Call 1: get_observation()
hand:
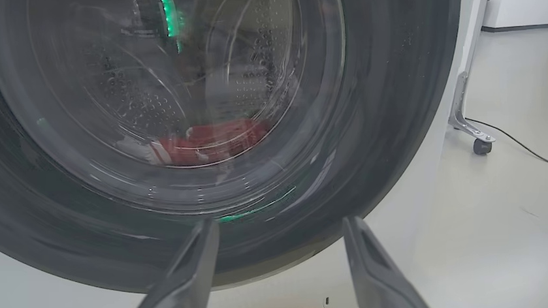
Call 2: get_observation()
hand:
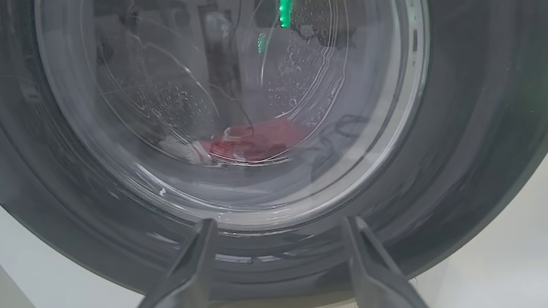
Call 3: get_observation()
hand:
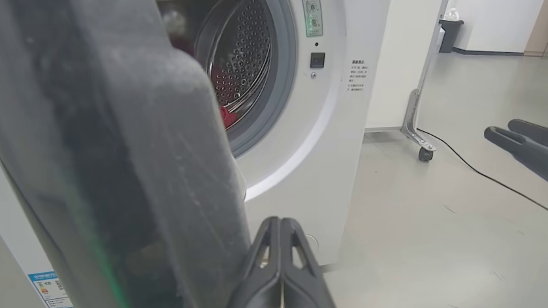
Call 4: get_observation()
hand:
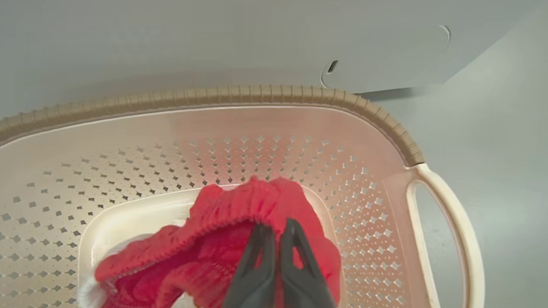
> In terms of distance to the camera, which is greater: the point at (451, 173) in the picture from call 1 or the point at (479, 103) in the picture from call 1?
That's the point at (479, 103) in the picture from call 1.
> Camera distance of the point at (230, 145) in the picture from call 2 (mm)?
About 380 mm from the camera.
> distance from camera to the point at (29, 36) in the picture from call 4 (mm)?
Its depth is about 158 mm.
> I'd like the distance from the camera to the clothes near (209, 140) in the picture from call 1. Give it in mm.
About 381 mm.
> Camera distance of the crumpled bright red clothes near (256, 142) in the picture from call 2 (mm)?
I'd say 379 mm.
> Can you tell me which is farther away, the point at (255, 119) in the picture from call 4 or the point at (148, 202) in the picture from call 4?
I think the point at (148, 202) in the picture from call 4.
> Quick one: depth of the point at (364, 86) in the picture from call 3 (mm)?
Estimated at 477 mm.
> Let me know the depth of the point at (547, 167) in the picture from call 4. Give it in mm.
About 379 mm from the camera.
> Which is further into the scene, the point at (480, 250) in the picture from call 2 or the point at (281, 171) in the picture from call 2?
That's the point at (480, 250) in the picture from call 2.
